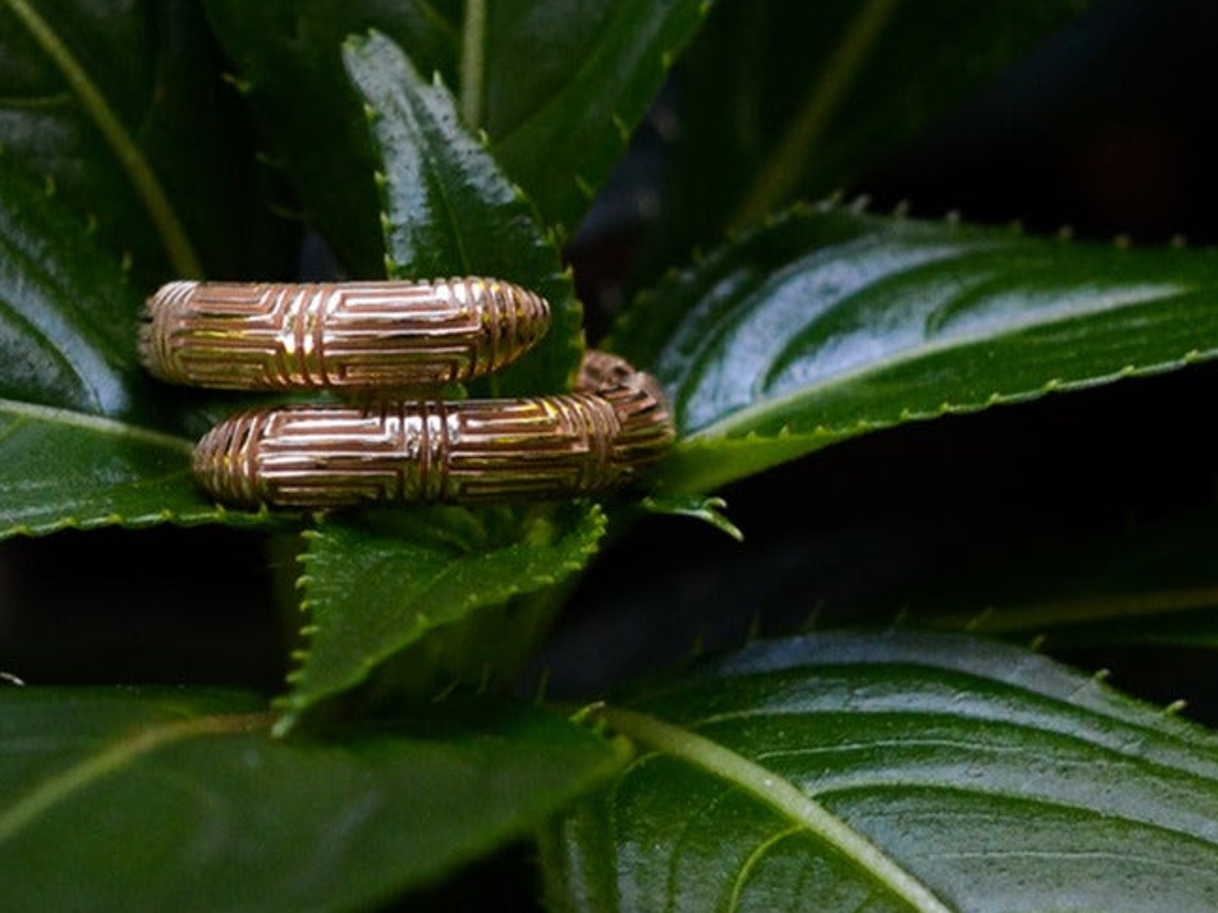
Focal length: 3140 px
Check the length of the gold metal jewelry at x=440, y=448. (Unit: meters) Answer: 0.021
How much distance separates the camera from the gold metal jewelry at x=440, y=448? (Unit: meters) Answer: 0.137
